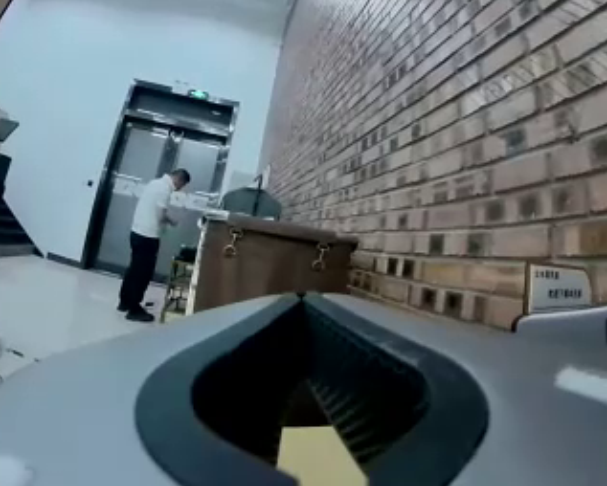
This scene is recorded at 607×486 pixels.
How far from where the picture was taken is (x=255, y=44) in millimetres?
4204

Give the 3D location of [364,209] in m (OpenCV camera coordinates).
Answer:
(0.209, -0.110, 0.976)

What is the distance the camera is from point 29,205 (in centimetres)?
339.6

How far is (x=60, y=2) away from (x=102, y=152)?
3.147 m

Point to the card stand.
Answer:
(562,287)

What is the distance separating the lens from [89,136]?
11.737ft

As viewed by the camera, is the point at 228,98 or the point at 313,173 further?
the point at 228,98

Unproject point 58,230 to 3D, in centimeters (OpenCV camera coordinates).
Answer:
(-363.7, 3.2, 359.6)

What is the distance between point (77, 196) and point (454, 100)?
4.835 metres

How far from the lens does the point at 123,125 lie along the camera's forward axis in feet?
12.496

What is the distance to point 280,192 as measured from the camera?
2.403 m

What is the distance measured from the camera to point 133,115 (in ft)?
12.509

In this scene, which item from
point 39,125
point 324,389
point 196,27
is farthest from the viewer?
point 196,27

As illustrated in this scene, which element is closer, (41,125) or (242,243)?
(242,243)

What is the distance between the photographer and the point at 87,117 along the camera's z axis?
352.3cm

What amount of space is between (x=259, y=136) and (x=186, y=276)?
254.7cm

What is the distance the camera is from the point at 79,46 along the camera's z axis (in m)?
3.271

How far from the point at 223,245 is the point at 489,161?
2.007 feet
